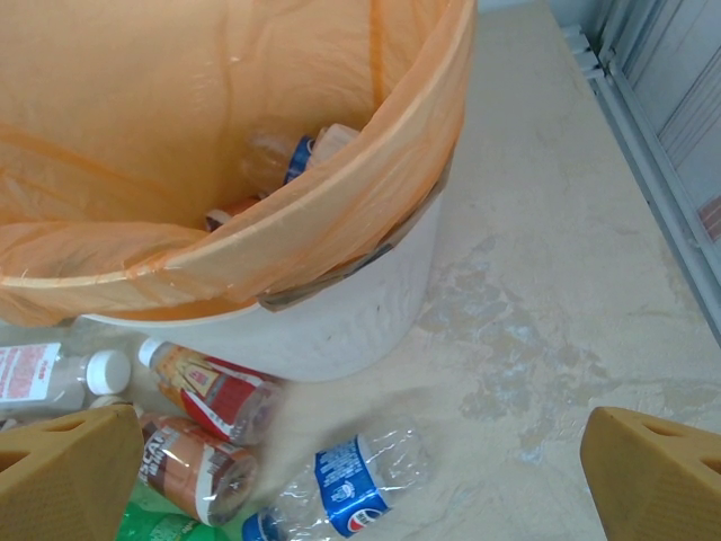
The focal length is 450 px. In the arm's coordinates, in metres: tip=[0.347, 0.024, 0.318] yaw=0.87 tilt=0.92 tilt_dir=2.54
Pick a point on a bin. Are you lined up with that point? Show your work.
Bin: at (338, 303)
Where the gripper would land, going straight down: (411, 464)
Offset right in the picture: about -0.026 m
Offset up in the picture: about 0.067 m
Picture right, in the arm's axes = (cos(yaw), sin(yaw)) = (cos(0.87), sin(0.87)) = (0.645, 0.764)
Picture up, in the arm's axes = (-sin(yaw), cos(yaw)) = (-0.764, 0.645)
Move = offset right * picture right + offset up * picture up = -0.026 * (0.645, 0.764) + 0.067 * (-0.764, 0.645) = (-0.068, 0.023) m
Goal = tip + move = (0.347, 0.024) + (-0.068, 0.023) = (0.279, 0.047) m
Length of the move = sqrt((-0.068)^2 + 0.023^2) = 0.072 m
Lined up (within 0.02 m)? 0.072 >= 0.02, so no
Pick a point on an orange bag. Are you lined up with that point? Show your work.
Orange bag: at (169, 113)
Where the gripper would land, going straight down: (411, 464)
Offset right in the picture: about -0.175 m
Offset up in the picture: about 0.252 m
Picture right, in the arm's axes = (cos(yaw), sin(yaw)) = (cos(0.87), sin(0.87)) = (0.645, 0.764)
Picture up, in the arm's axes = (-sin(yaw), cos(yaw)) = (-0.764, 0.645)
Move = offset right * picture right + offset up * picture up = -0.175 * (0.645, 0.764) + 0.252 * (-0.764, 0.645) = (-0.305, 0.029) m
Goal = tip + move = (0.347, 0.024) + (-0.305, 0.029) = (0.042, 0.053) m
Length of the move = sqrt((-0.305)^2 + 0.029^2) = 0.306 m
Lined up (within 0.02 m)? 0.306 >= 0.02, so no
